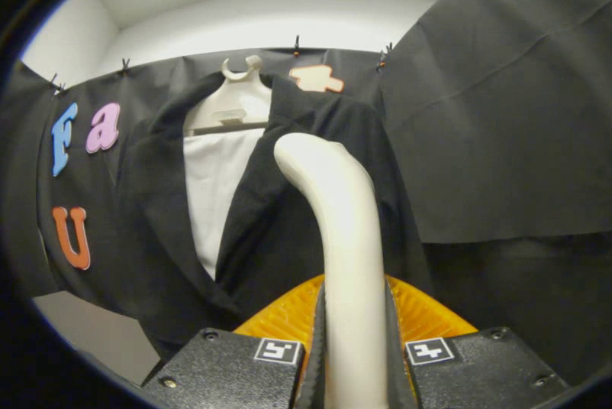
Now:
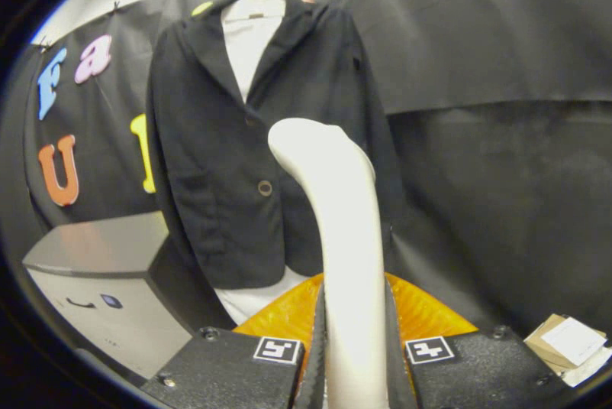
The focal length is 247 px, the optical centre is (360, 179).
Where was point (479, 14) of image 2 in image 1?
[554, 91]
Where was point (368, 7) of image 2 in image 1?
[404, 87]
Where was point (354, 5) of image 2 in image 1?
[387, 85]
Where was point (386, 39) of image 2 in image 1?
[431, 133]
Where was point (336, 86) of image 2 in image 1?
hidden
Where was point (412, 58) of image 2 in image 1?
[467, 163]
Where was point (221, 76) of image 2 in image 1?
[171, 243]
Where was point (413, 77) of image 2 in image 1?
[471, 192]
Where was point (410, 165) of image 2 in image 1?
[463, 300]
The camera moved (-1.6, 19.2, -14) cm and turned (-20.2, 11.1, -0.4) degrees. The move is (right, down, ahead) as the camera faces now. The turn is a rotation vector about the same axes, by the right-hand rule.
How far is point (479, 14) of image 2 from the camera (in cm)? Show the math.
In image 1: (554, 91)
Lens distortion: too large to triangulate
Depth by eye ≈ 41.3 cm
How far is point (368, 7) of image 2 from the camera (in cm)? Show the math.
In image 1: (404, 87)
Lens distortion: too large to triangulate
Depth by eye ≈ 72.9 cm
